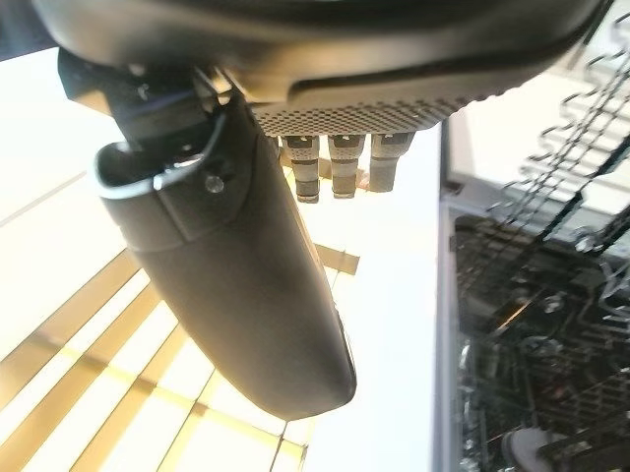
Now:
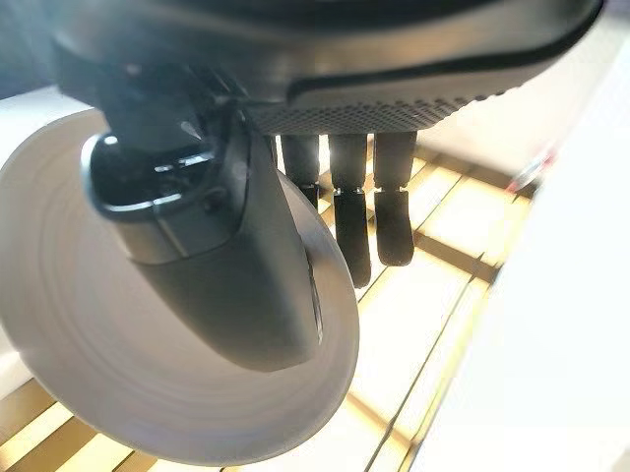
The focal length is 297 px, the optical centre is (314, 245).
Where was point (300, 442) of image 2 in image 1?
out of view
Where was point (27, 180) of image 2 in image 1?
out of view
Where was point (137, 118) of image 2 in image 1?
on the gripper
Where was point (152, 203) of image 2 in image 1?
moved
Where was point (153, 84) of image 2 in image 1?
on the gripper
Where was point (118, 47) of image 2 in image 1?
on the gripper
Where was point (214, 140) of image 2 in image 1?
moved
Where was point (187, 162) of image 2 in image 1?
moved
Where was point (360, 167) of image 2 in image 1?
moved
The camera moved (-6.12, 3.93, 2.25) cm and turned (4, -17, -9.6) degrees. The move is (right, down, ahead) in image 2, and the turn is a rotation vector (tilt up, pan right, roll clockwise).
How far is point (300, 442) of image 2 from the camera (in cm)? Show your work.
In image 1: out of view, so can't triangulate
Depth by eye ~ 15.0 cm
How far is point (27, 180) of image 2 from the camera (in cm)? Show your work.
In image 1: out of view, so can't triangulate
Depth by eye ~ 11.4 cm
